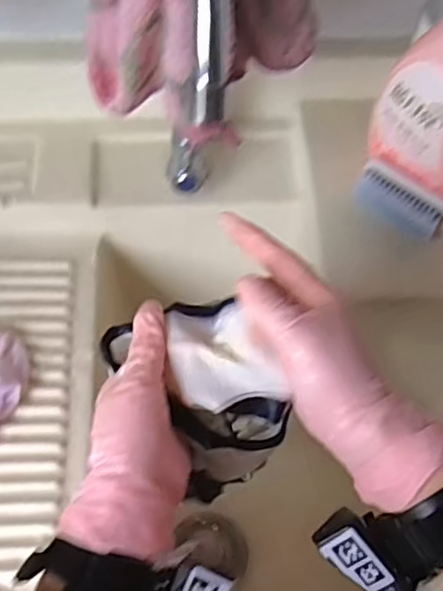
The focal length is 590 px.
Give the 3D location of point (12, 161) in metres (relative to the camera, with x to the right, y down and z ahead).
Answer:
(-0.206, -0.126, 0.604)

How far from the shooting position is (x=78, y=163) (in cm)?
61.3

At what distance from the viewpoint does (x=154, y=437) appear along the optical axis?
1.054 feet

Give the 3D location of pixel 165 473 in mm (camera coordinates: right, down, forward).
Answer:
(-32, 100, 319)

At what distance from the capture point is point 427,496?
0.308 meters

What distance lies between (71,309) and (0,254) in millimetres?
88

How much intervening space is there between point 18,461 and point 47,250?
21.5cm

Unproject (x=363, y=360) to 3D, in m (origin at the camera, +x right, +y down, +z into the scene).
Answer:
(0.075, 0.038, 0.327)

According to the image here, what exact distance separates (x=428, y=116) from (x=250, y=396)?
307 mm

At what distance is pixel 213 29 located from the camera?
333 millimetres

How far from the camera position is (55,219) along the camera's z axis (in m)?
0.592

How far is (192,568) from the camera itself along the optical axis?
0.299 m

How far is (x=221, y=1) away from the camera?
33.0 cm

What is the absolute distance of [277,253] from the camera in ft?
1.208

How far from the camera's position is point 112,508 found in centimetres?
29.5
